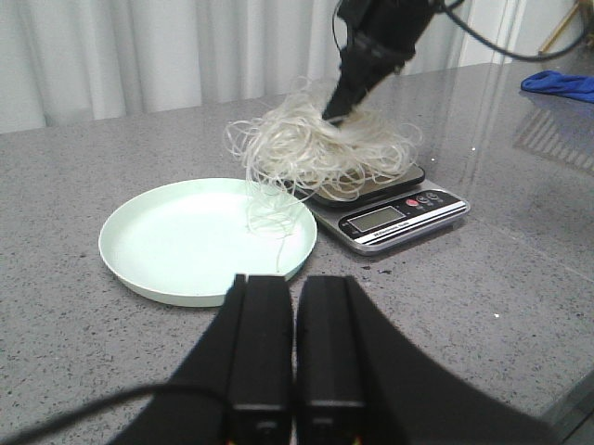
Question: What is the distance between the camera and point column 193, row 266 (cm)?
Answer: 37.6 cm

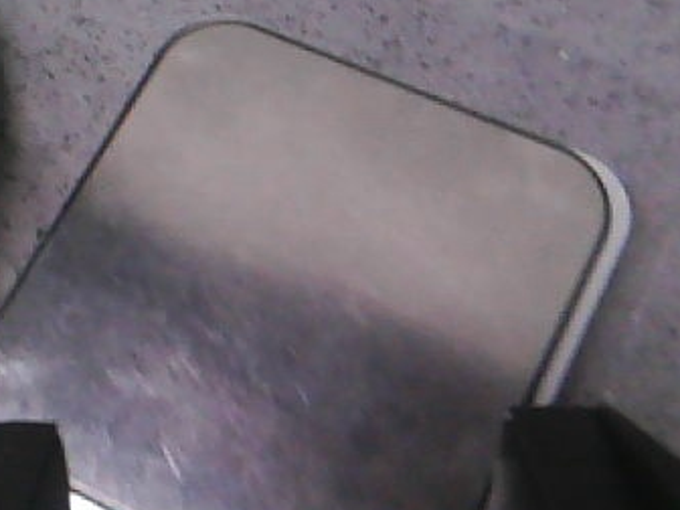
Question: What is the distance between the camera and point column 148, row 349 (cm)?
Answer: 26.0 cm

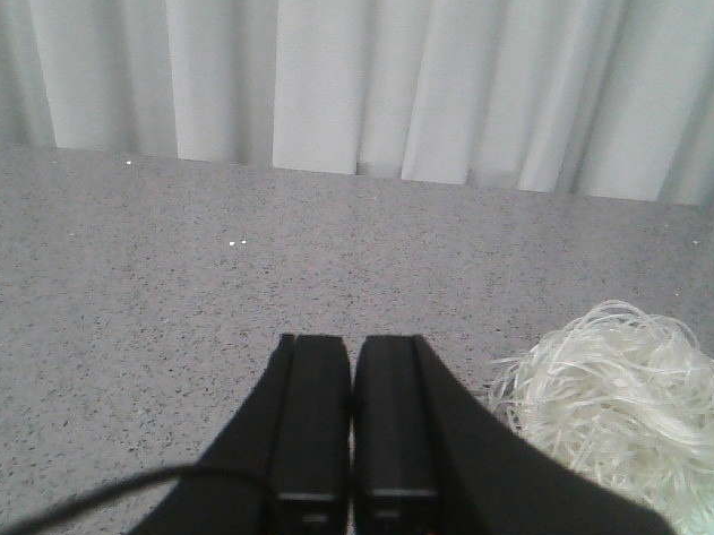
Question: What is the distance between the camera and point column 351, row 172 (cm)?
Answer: 69.0 cm

